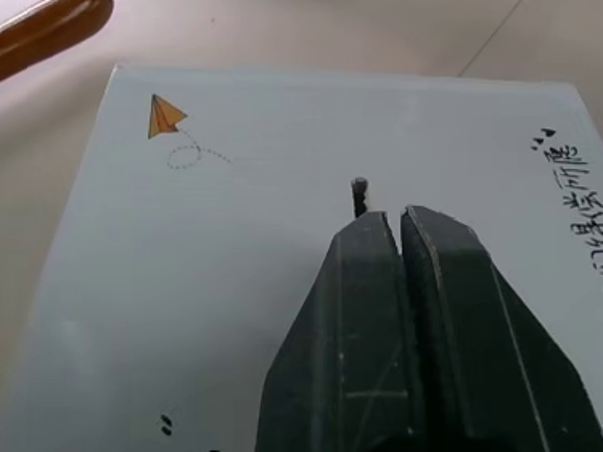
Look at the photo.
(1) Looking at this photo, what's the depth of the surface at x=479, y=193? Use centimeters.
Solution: Around 13.9 cm.
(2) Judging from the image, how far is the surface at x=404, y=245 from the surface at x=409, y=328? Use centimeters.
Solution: Around 2.0 cm.
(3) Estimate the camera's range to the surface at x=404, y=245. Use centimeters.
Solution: Around 8.6 cm.
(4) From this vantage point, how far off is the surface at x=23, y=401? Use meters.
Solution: Around 0.101 m.
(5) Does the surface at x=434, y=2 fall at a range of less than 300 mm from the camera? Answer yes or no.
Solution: No.
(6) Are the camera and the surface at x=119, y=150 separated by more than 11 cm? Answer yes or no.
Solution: Yes.
